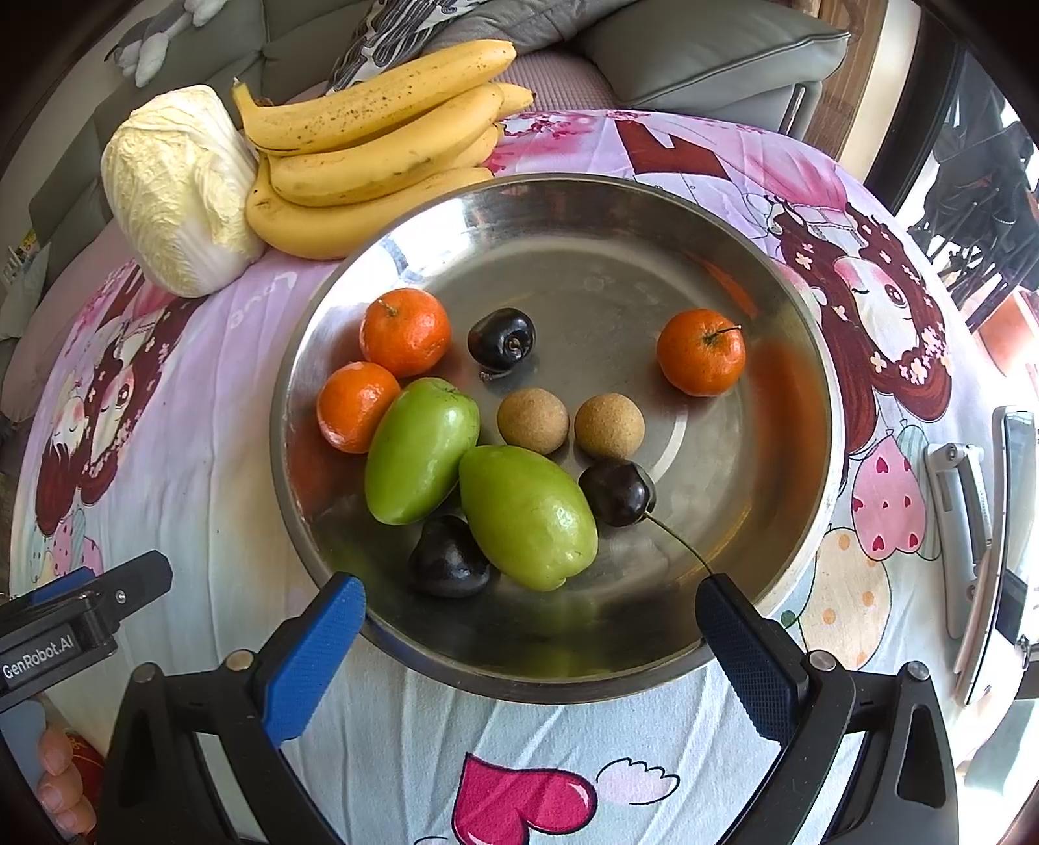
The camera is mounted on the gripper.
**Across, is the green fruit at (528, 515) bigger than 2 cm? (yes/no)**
yes

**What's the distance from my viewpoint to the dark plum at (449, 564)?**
Roughly 12.8 cm from the viewpoint.

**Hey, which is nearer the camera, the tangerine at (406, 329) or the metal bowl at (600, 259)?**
The tangerine is closest.

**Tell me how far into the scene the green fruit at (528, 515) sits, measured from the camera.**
Depth: 11.7 cm.

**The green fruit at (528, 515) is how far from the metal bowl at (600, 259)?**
I'd say 14.6 cm.

